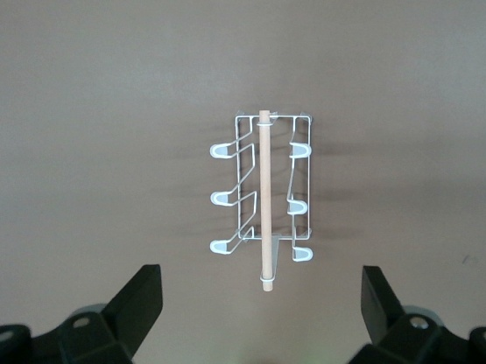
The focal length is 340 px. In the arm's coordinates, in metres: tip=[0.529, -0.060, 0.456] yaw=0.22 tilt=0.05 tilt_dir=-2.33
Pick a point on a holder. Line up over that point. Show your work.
Holder: at (298, 206)
Going straight down, the gripper lands at: (289, 162)
Gap right in the image ≈ 0.016 m
Gap up in the image ≈ -0.043 m
Image right, in the arm's axes = (cos(yaw), sin(yaw)) = (cos(0.22), sin(0.22)) = (0.976, 0.218)
Image up, in the arm's axes = (-sin(yaw), cos(yaw)) = (-0.218, 0.976)
Move = gap right × image right + gap up × image up = 0.016 × (0.976, 0.218) + (-0.043) × (-0.218, 0.976) = (0.025, -0.038) m
New position = tip + move = (0.529, -0.060) + (0.025, -0.038) = (0.554, -0.098) m
Length of the move = √(0.025² + (-0.038)²) = 0.045 m
Lined up before the move (within 0.02 m)? 0.045 ≥ 0.02, so no
